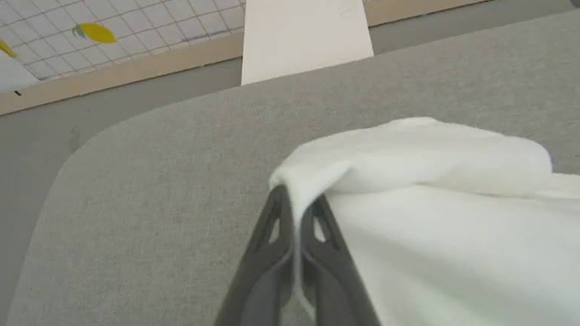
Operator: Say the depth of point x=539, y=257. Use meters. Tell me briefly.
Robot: Looking through the camera, point x=539, y=257 is about 0.14 meters away.
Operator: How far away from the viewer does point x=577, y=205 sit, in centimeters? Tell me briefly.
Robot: The camera is separated from point x=577, y=205 by 16 centimeters.
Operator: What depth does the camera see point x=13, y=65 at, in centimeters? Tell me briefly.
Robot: In camera coordinates, point x=13, y=65 has a depth of 84 centimeters.
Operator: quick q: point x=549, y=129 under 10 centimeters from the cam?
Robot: No
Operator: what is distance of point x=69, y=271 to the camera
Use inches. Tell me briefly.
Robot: Along the camera's viewing axis, point x=69, y=271 is 10 inches out.
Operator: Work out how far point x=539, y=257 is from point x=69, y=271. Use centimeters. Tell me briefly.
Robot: Measured in 3D, the distance from point x=539, y=257 to point x=69, y=271 is 28 centimeters.
